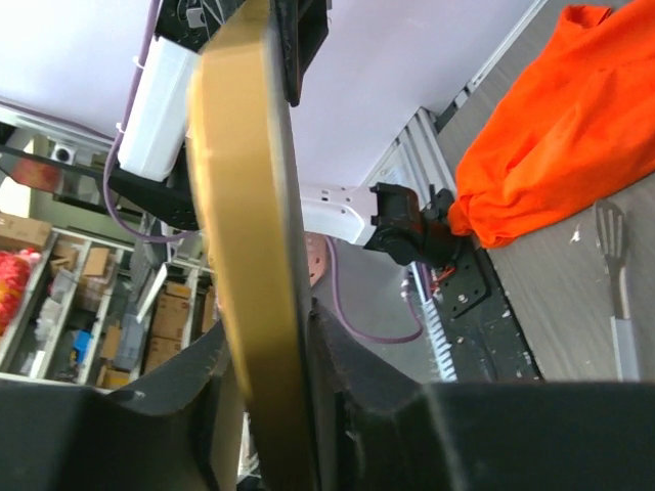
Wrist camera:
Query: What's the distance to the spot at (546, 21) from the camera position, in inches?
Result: About 24.1 inches from the camera.
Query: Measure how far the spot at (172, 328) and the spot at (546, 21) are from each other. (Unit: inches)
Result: That's roughly 137.1 inches.
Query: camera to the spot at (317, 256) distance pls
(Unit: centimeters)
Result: It's roughly 75.8 centimeters from the lens.
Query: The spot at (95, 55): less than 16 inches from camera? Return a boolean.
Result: false
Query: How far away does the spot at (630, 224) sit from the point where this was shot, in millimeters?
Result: It's roughly 439 millimeters from the lens.
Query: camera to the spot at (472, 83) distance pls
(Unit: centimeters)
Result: It's roughly 74.0 centimeters from the lens.
